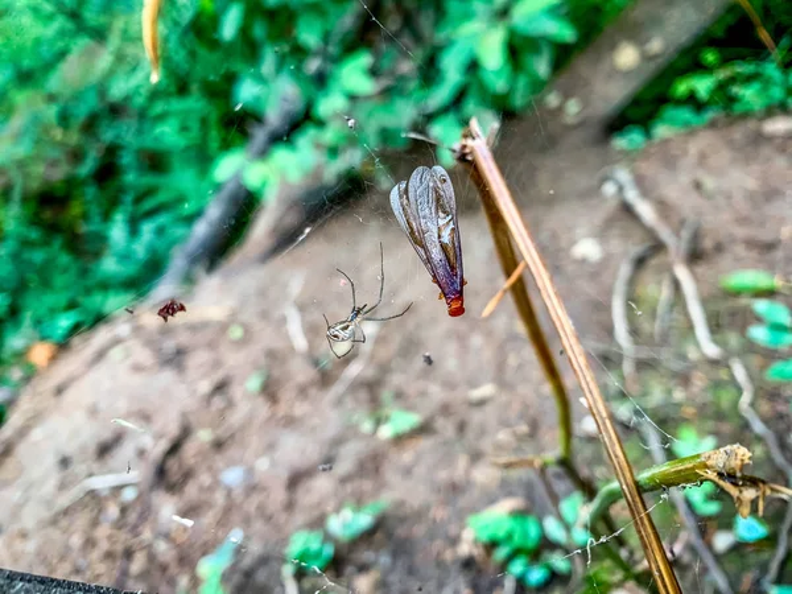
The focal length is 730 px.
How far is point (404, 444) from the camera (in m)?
0.154
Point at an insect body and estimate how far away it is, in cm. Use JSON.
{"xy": [433, 230], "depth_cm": 8.5}
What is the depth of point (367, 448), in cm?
15.3
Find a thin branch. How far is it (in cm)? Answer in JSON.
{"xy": [526, 309], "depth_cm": 10.3}
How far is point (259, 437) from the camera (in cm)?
15.3
